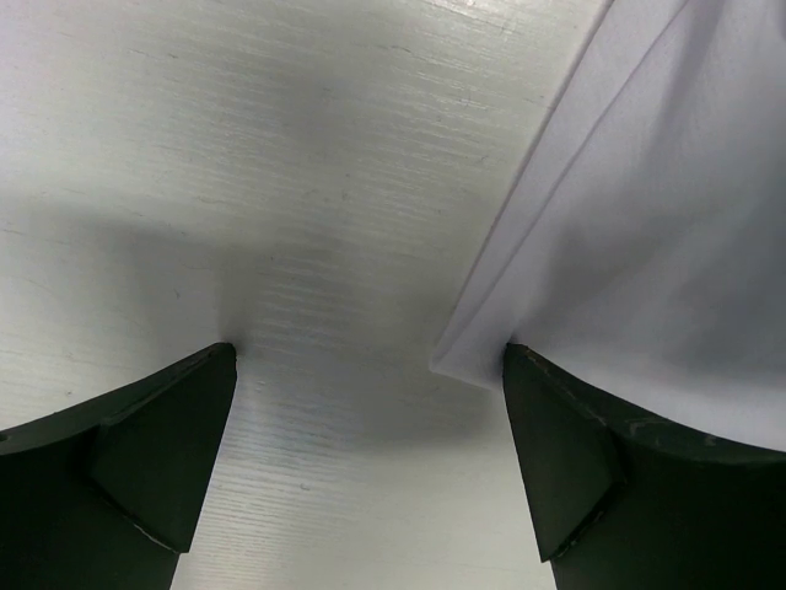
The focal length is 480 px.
Along the viewing direction, how far away is the white cloth at (631,263)? No need to be exact.

140 millimeters

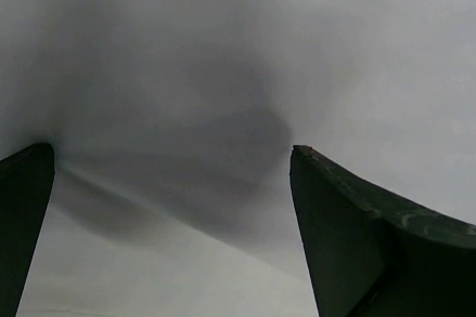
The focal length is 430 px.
Along the viewing direction, how far away is the white t-shirt at (169,10)? No need to be exact.

123 millimeters

